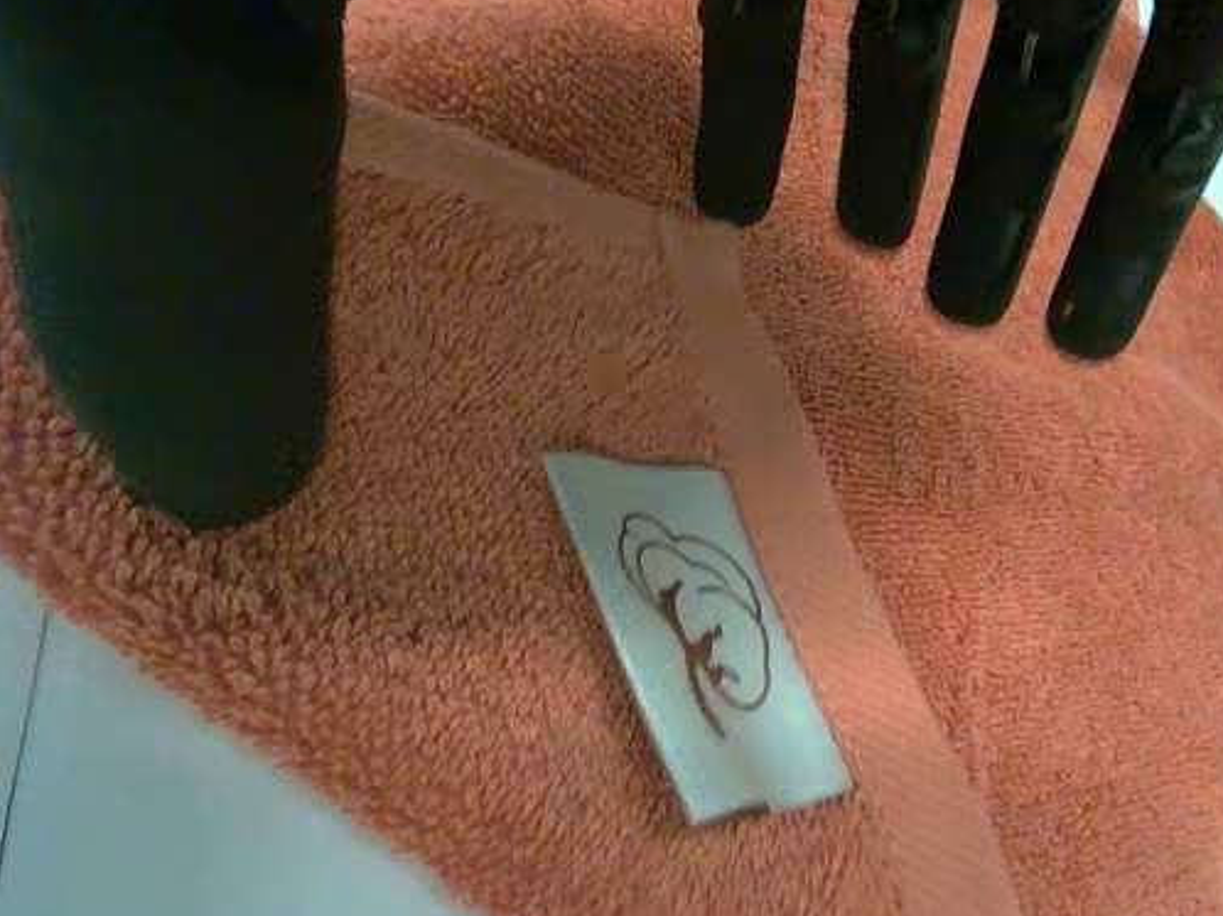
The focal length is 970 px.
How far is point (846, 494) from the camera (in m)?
0.182
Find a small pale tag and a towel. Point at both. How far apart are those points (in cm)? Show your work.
Small pale tag: pixel (735, 723), depth: about 14.5 cm
Towel: pixel (1118, 833), depth: about 19.9 cm
Gap across the image: about 8.8 cm
Depth gap = 19.9 - 14.5 = 5.4 cm
Distance = sqrt(gap across the image^2 + depth gap^2) = sqrt(8.8^2 + 5.4^2) = 10.3 cm
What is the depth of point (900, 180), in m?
0.152
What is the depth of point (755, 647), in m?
0.153
